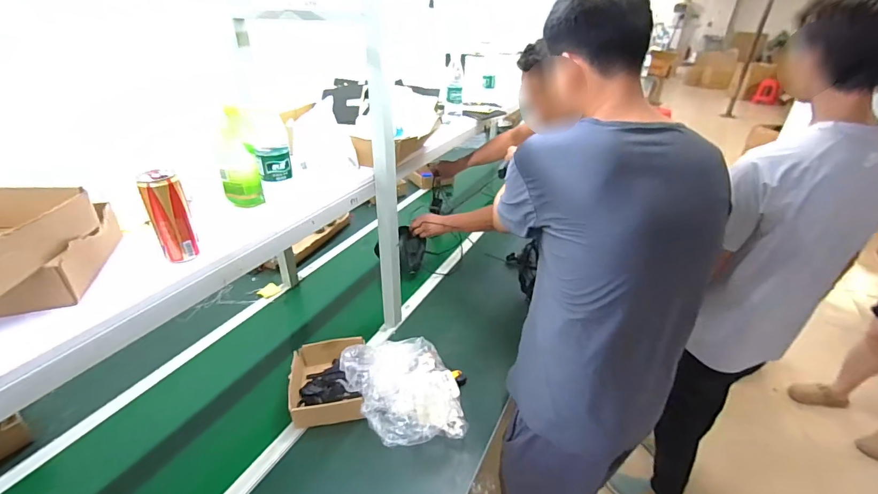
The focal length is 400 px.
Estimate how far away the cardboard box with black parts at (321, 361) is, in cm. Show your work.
Opposite edges: (326, 340), (325, 425)
Real span ≈ 22.5 cm
Span in the image = √((326 - 325)² + (425 - 340)²) = 85 px
Depth = focal length · real span / span in the image = 400 · 22.5 / 85 = 105.9 cm
